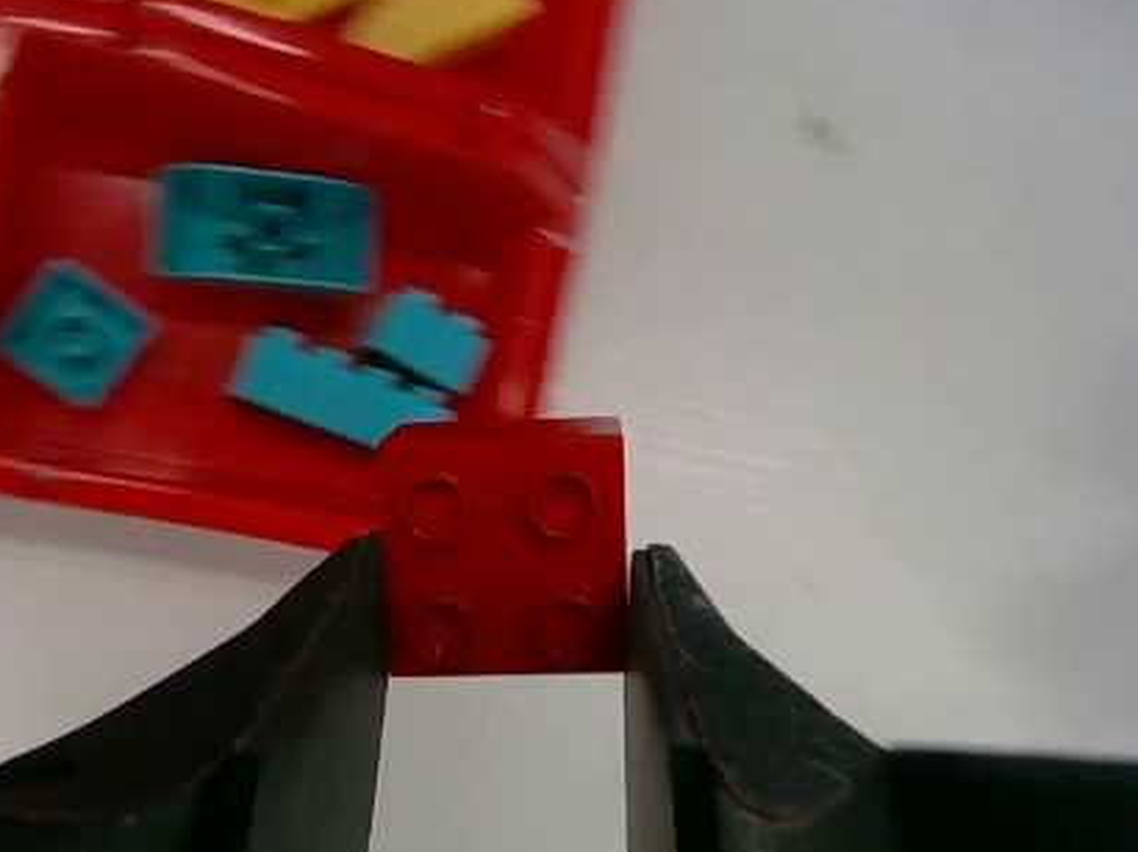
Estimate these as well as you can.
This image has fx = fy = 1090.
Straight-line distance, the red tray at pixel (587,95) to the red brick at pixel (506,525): 23.0 centimetres.
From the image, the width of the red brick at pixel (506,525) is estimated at 3.0 centimetres.
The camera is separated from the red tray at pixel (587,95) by 33.4 centimetres.
